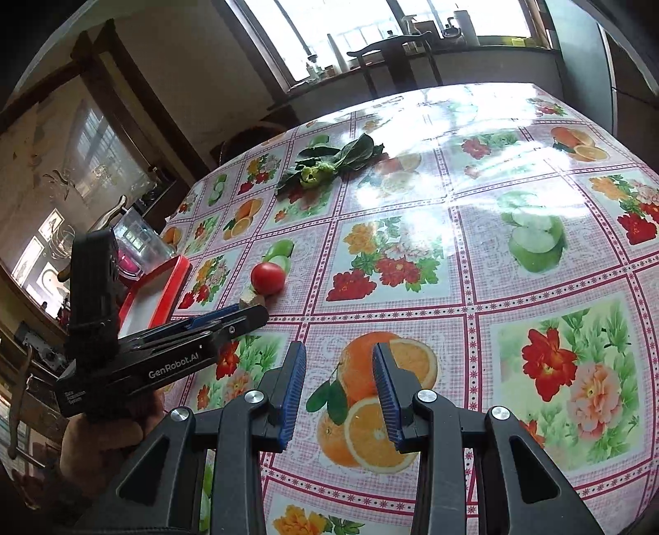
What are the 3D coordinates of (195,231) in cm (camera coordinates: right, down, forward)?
(-29.5, -10.9, 46.6)

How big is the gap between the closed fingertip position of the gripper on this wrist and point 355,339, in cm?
4.5

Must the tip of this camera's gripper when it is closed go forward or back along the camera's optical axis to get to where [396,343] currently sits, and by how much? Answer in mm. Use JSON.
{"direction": "forward", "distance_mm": 28}

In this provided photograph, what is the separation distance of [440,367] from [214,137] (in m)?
2.049

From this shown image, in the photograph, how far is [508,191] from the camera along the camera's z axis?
0.179m

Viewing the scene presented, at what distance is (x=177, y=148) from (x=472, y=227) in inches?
79.57

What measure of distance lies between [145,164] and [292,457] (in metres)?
1.962

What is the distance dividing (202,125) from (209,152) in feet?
0.799

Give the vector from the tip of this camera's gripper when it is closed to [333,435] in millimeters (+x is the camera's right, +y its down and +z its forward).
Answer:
(-3, 56, 6)

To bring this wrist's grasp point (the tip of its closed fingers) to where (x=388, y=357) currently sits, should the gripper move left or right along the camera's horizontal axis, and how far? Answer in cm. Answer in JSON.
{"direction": "right", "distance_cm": 2.2}

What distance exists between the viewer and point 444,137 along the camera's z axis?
264 mm

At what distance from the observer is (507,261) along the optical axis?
0.148m

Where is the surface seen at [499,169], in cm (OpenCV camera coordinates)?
(16.7, -11.7, 20.1)

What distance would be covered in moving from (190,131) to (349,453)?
210.5 centimetres

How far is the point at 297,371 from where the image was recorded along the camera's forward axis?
97 millimetres

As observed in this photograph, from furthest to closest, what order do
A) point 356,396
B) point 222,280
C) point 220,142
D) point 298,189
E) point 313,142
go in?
point 220,142
point 313,142
point 298,189
point 222,280
point 356,396

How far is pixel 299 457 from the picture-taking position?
0.132m

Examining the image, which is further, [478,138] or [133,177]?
[133,177]

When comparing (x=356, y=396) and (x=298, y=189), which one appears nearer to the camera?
(x=356, y=396)

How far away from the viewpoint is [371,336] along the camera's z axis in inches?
6.61

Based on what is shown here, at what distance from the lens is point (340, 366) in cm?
16.4

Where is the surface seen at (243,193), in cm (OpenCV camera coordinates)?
(-17.4, -16.9, 43.3)

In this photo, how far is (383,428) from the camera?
126 mm

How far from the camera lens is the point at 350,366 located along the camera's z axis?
0.161 m

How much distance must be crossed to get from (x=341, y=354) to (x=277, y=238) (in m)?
0.181

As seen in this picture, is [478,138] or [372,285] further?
[478,138]

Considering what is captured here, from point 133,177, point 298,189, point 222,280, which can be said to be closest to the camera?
point 222,280
